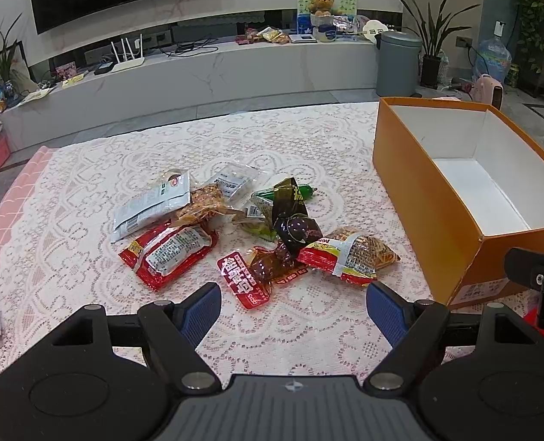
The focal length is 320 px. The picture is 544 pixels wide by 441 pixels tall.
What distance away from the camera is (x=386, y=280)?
0.338 metres

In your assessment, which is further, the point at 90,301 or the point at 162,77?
the point at 162,77

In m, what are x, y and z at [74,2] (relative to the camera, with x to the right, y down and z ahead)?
(-1.175, -1.241, 1.265)

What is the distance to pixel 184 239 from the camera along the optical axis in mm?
370

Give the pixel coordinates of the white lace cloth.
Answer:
(249,131)

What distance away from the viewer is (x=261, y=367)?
0.278 m

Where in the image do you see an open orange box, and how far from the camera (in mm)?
(421, 200), 336 mm

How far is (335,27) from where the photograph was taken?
1626 millimetres

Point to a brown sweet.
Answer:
(249, 275)

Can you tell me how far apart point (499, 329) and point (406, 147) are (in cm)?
32.4

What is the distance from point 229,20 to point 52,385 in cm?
207.6

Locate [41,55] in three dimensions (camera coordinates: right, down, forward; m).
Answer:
(-1.547, -1.056, 1.487)

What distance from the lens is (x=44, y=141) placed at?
1.643 metres

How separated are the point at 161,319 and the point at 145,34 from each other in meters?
2.024

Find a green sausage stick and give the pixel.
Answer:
(305, 191)

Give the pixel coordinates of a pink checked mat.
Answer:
(13, 204)

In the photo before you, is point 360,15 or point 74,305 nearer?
point 74,305

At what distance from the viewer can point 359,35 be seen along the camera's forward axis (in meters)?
1.652

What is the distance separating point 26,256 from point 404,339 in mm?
530

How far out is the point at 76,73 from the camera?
5.312ft

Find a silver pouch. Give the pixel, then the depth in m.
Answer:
(150,206), 0.408 m

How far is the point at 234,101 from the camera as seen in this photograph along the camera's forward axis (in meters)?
1.751

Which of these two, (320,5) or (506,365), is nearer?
(506,365)
